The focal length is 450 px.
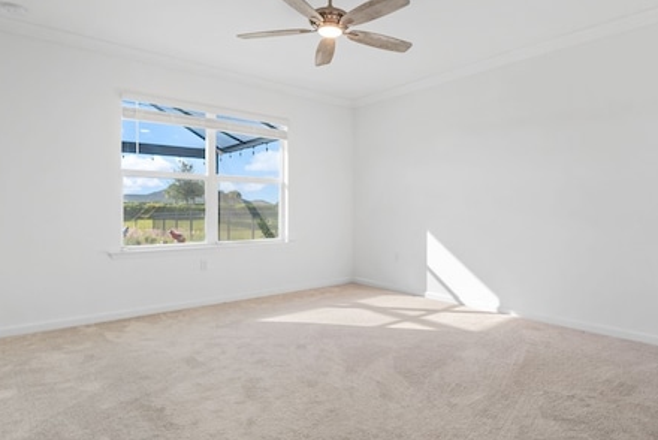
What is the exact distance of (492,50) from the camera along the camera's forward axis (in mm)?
4021

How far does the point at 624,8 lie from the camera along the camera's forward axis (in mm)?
3074

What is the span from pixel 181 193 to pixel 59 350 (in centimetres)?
190

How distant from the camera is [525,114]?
158 inches

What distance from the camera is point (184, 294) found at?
485 centimetres

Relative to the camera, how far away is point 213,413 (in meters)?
2.41

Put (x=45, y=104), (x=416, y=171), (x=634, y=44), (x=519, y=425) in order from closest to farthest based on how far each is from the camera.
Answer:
(x=519, y=425) → (x=634, y=44) → (x=45, y=104) → (x=416, y=171)

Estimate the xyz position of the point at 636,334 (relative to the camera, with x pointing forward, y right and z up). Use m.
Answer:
(3.27, 2.41, -0.90)

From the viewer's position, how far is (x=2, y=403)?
2663 mm

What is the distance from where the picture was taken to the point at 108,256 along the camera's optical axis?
4.43m

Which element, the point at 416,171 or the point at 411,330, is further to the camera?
the point at 416,171

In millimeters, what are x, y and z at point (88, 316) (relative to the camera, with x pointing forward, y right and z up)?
(4310, -2109, -856)

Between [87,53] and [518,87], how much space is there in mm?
3942

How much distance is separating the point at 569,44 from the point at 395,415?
10.9ft

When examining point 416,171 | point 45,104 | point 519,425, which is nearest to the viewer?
point 519,425

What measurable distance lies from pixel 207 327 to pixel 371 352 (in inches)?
62.0

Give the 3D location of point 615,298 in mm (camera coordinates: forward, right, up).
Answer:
(3396, 2323, -637)

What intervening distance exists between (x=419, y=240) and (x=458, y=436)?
326cm

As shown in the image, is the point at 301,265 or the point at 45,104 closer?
the point at 45,104

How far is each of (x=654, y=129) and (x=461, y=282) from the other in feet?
7.55

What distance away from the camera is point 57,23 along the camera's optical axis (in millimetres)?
3859

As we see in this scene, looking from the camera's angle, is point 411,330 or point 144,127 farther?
point 144,127

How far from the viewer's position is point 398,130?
17.8 feet
